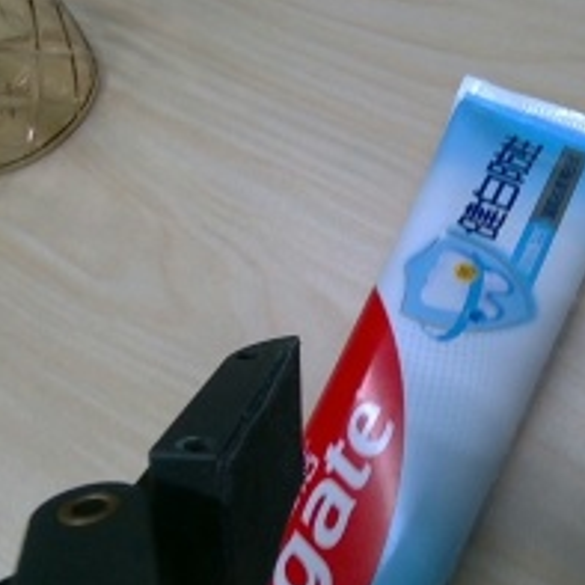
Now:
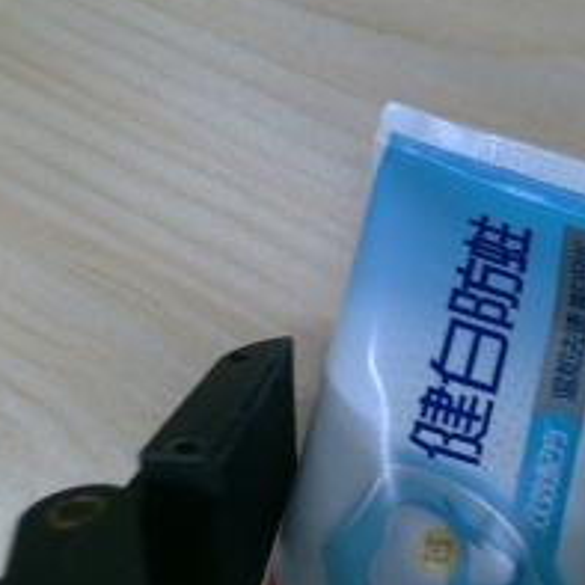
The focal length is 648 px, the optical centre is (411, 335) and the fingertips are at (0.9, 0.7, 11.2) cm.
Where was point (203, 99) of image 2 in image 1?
[339, 87]
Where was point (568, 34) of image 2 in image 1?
[562, 50]
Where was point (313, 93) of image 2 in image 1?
[406, 84]
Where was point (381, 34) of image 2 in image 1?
[450, 52]
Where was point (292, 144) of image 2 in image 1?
[392, 111]
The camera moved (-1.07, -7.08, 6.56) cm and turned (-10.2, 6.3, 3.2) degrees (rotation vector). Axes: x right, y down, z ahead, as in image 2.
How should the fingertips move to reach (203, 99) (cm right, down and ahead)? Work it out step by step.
Same point in image 1: (339, 87)
Lens distortion: small
With the camera's turn undone = (339, 87) rotated by (10.2, -6.3, -3.2) degrees = (236, -56)
Shift in y = -56 - 99 = -155 px
Pixels from centre = -56 - 335 = -391 px
Depth = (focal length × move down - pixels from centre × move ahead) / shift = (648 × (-7.08) - (-391) × 6.56) / (-155) = (-4587.84 - (-2564.96)) / (-155) = -2022.88 / (-155) = 13.1 cm
Right of the camera = (x - centre x) × depth / focal length = (203 - 411) × 13.1 / 648 = -4.2 cm
Down from the camera = (y - centre y) × depth / focal length = (99 - 335) × 13.1 / 648 = -4.8 cm
From the fingertips = (right, down, depth) - fingertips = (-4.2, -4.8, 13.1) - (0.9, 0.7, 11.2) = (-5.1, -5.5, 1.9) cm
Between the fingers? no
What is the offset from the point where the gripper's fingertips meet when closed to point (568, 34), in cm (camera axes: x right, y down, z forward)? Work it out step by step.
Same point in image 1: (562, 50)
Lens distortion: small
With the camera's turn undone = (562, 50) rotated by (10.2, -6.3, -3.2) degrees = (479, -101)
Shift in y = -101 - 34 = -135 px
Pixels from centre = -101 - 335 = -436 px
Depth = (focal length × move down - pixels from centre × move ahead) / shift = (648 × (-7.08) - (-436) × 6.56) / (-135) = (-4587.84 - (-2860.16)) / (-135) = -1727.68 / (-135) = 12.8 cm
Right of the camera = (x - centre x) × depth / focal length = (568 - 411) × 12.8 / 648 = 3.1 cm
Down from the camera = (y - centre y) × depth / focal length = (34 - 335) × 12.8 / 648 = -5.9 cm
From the fingertips = (right, down, depth) - fingertips = (3.1, -5.9, 12.8) - (0.9, 0.7, 11.2) = (2.2, -6.6, 1.6) cm
Between the fingers? no
